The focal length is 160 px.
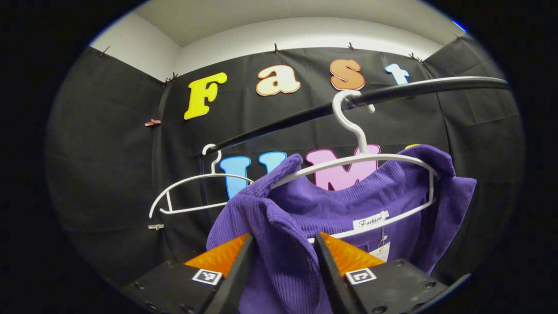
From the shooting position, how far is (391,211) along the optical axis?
0.586ft

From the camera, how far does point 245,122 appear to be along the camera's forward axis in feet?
2.60

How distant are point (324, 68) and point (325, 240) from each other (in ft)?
3.15

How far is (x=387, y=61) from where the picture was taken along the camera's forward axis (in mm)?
711

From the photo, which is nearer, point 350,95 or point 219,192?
point 350,95

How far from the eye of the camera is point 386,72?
2.301ft

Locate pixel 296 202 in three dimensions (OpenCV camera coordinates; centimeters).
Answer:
(2.0, 5.8, 17.6)

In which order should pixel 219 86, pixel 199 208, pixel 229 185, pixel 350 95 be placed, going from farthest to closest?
pixel 219 86
pixel 229 185
pixel 199 208
pixel 350 95

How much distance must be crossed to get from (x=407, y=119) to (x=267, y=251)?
92.9cm

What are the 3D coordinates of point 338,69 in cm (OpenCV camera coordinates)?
(33.7, -57.4, 76.0)

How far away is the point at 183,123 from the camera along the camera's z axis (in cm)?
84.5

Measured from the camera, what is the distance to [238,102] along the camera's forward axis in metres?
0.82

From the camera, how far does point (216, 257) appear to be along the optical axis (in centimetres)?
8.5

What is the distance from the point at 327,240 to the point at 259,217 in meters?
0.06

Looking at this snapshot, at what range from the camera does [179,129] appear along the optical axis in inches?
33.15

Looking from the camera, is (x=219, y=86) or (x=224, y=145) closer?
(x=224, y=145)

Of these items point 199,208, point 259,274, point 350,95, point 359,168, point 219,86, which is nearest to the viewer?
point 259,274

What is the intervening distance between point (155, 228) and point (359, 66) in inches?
65.03

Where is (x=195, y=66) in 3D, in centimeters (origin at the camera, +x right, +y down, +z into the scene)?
(-69.5, -84.3, 100.0)

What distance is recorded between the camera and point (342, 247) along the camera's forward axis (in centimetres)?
9.9

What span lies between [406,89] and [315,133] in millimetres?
609

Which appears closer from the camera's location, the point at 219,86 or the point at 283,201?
the point at 283,201

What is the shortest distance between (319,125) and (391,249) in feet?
2.14
